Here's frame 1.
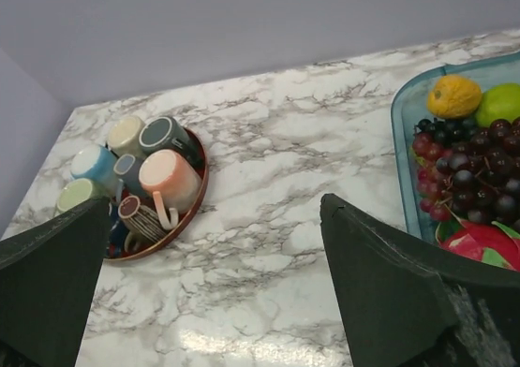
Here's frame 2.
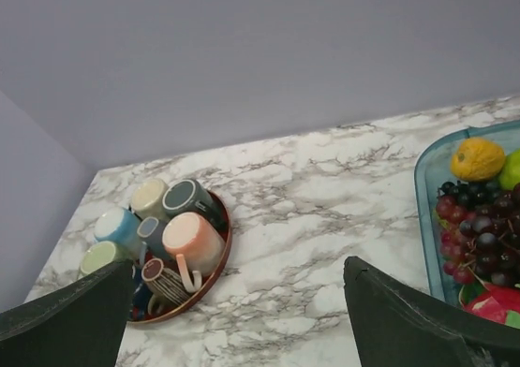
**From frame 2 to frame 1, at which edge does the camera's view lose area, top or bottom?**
top

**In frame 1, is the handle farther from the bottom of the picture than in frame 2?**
yes

